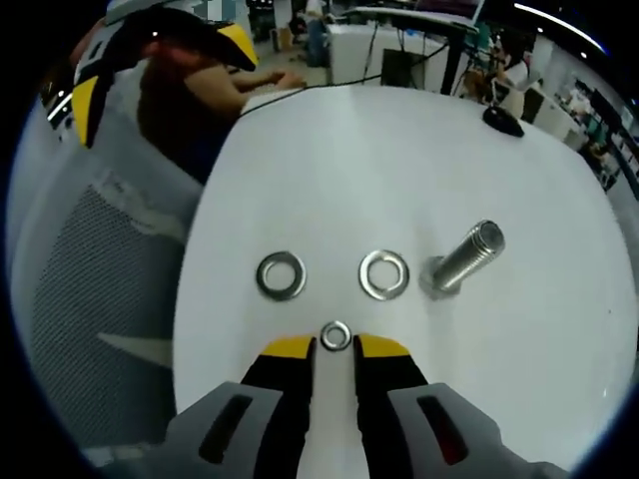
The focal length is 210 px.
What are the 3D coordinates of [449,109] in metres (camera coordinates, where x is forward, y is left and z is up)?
(0.266, -0.214, 0.232)

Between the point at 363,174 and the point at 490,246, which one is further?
the point at 363,174

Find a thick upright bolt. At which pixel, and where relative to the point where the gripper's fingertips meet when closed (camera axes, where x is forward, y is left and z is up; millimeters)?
(464, 255), offset (-34, -67, 55)

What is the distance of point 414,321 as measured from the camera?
4.91 inches

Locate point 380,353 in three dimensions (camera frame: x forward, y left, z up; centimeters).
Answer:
(8.4, -2.5, -5.0)

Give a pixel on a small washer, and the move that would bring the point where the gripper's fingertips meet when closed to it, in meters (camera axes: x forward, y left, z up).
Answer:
(336, 336), offset (-0.001, -0.003, 0.003)

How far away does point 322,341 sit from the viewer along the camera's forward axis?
0.123 metres

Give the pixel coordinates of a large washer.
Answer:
[281, 276]

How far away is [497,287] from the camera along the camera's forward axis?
0.128m

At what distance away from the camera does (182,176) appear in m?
0.178

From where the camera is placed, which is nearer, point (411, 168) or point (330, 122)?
point (411, 168)

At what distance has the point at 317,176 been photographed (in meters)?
0.190

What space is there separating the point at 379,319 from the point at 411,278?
0.037 m

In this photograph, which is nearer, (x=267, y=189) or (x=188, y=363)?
(x=188, y=363)

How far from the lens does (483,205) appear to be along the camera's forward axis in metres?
0.167

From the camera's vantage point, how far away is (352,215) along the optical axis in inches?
6.57

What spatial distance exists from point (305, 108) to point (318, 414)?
344mm

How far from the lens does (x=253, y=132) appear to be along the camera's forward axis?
0.788 feet

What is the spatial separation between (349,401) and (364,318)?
5.6 centimetres
